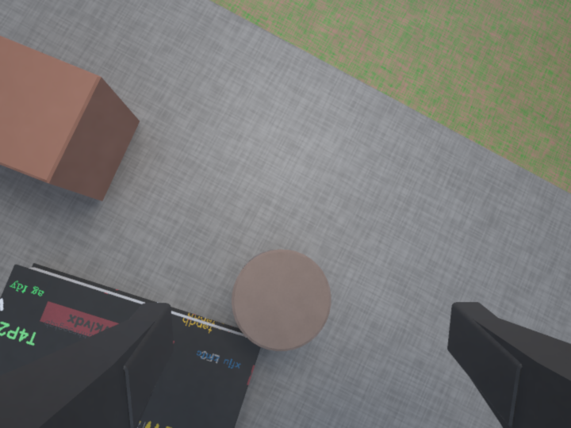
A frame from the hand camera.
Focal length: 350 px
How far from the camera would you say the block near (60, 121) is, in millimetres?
153 mm.
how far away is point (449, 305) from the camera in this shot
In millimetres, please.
219 mm.
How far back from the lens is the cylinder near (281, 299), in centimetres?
16.6 cm.
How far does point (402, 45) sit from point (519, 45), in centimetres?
36.5 cm.
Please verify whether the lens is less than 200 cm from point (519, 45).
Yes.
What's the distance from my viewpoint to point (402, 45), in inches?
40.2 in.
